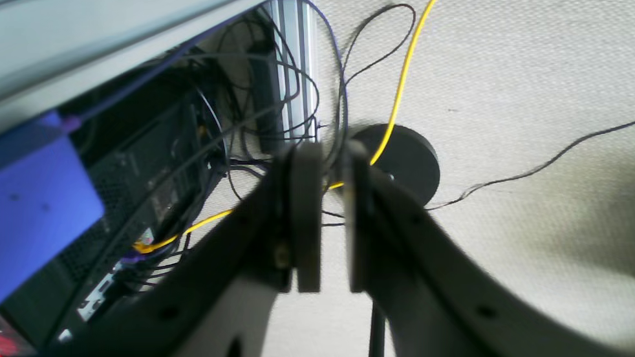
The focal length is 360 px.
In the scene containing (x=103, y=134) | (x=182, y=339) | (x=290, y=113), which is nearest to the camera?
(x=182, y=339)

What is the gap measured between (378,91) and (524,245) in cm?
48.3

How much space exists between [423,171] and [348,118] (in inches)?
7.09

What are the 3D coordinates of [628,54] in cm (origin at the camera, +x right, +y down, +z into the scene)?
(48.4, -19.3, 53.1)

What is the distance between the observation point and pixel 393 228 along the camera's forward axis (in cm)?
8.0

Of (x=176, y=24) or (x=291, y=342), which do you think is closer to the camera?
(x=176, y=24)

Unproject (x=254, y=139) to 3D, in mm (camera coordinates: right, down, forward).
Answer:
(-123, -77, 705)

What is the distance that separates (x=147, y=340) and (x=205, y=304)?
0.011 metres

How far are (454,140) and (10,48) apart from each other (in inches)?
25.52

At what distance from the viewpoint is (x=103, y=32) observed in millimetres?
173

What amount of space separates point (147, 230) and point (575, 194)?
0.778 m

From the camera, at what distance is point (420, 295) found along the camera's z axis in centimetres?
6.7

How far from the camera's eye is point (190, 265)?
71 millimetres

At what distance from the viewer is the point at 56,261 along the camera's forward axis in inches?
15.32

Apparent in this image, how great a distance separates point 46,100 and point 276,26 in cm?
48.6

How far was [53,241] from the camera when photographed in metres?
0.136

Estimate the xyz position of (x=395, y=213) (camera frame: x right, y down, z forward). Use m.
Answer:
(0.019, 0.008, 0.084)

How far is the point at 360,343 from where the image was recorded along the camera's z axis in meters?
1.098

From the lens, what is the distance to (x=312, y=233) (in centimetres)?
9.3

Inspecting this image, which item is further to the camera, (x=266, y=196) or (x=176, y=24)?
(x=176, y=24)

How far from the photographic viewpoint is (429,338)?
0.216 feet

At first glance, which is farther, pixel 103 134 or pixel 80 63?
pixel 103 134

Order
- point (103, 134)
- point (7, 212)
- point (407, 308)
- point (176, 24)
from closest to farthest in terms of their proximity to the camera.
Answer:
point (407, 308) < point (7, 212) < point (176, 24) < point (103, 134)
